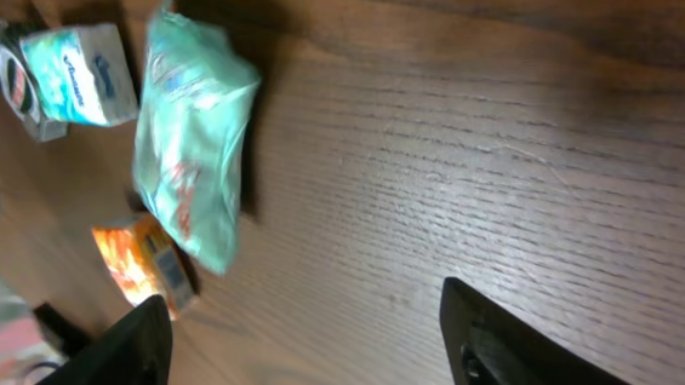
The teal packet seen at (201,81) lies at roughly 155 mm from the camera.
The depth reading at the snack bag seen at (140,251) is 251 mm.
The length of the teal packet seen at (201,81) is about 102 mm.
